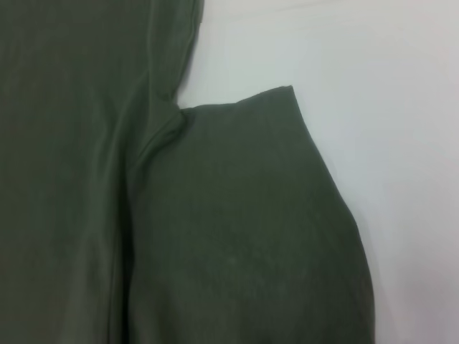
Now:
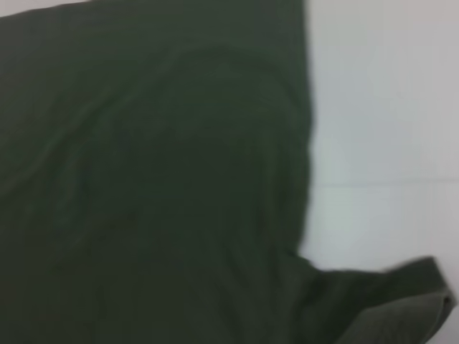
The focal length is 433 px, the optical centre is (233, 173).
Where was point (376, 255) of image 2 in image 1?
[254, 87]
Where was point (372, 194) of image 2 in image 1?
[252, 25]
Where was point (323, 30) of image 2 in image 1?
out of view
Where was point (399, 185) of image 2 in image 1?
[280, 12]
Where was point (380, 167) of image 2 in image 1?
out of view
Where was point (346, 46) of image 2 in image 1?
out of view
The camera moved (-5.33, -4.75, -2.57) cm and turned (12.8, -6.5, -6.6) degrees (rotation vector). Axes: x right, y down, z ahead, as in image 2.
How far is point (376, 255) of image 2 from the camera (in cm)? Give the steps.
Same point in image 1: (254, 87)
Lens distortion: small
With the camera's turn undone = (254, 87) rotated by (-12.8, 6.5, 6.6) degrees = (307, 190)
Shift in x = 307 - 376 = -69 px
Pixels from centre = 307 - 233 = 74 px
Depth = (focal length * move right - pixels from centre * move ahead) / shift = (433 * (-5.33) - 74 * (-2.57)) / (-69) = (-2307.89 - (-190.18)) / (-69) = -2117.71 / (-69) = 30.7 cm
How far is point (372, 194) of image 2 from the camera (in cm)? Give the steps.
Same point in image 1: (252, 25)
Lens distortion: small
With the camera's turn undone = (252, 25) rotated by (-12.8, 6.5, 6.6) degrees = (311, 131)
Shift in y = 131 - 194 = -63 px
Pixels from centre = 131 - 173 = -42 px
Depth = (focal length * move down - pixels from centre * move ahead) / shift = (433 * (-4.75) - (-42) * (-2.57)) / (-63) = (-2056.75 - 107.94) / (-63) = -2164.69 / (-63) = 34.4 cm
